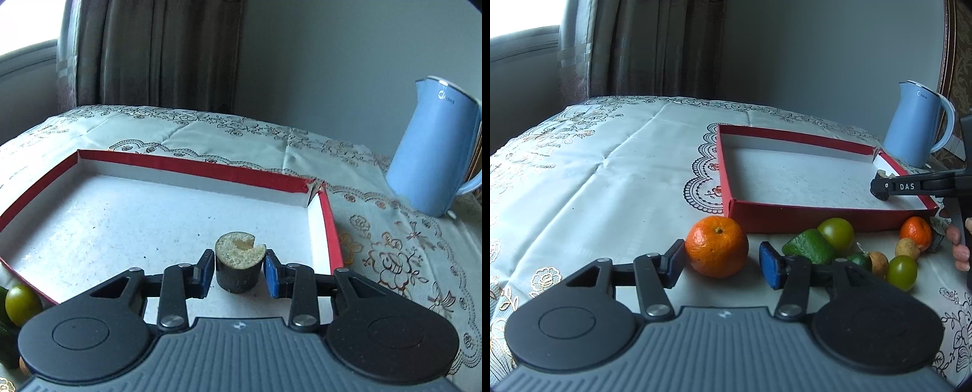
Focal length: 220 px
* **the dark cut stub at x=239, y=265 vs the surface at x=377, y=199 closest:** The dark cut stub at x=239, y=265
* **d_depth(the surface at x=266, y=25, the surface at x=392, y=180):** 21.2 inches
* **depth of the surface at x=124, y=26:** 21.0 inches
